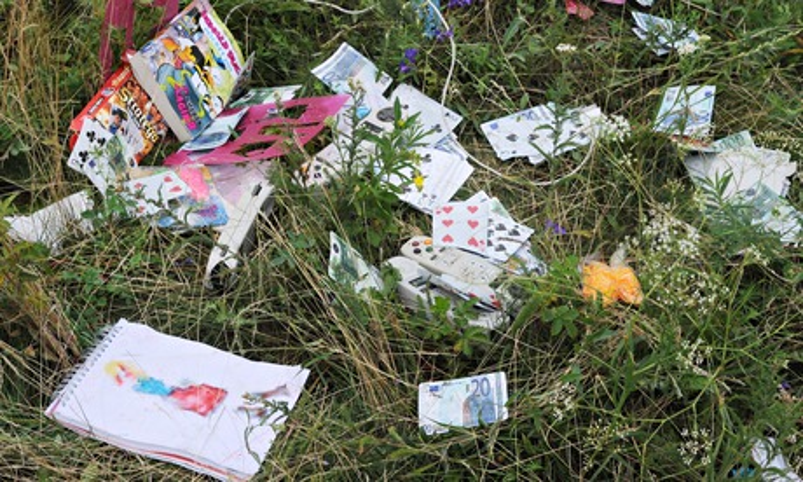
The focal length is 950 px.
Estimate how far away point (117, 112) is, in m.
2.92
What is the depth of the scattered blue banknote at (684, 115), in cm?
303.3
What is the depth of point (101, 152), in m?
2.79
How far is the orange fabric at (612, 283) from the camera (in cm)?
246.5
